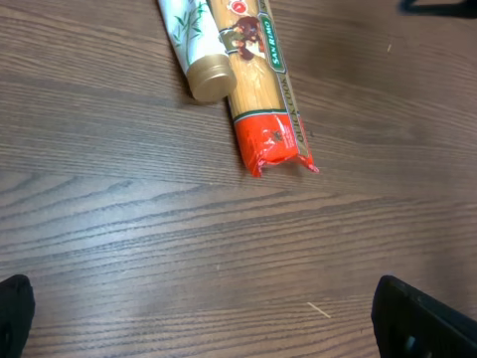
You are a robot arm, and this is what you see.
Question: Forward gap along the gripper's axis between gripper tips and the Pantene tube seen at [191, 26]?
Answer: 0.298 m

Question: wrist camera: gripper needs up or down to point at the Pantene tube seen at [191, 26]?
Answer: Up

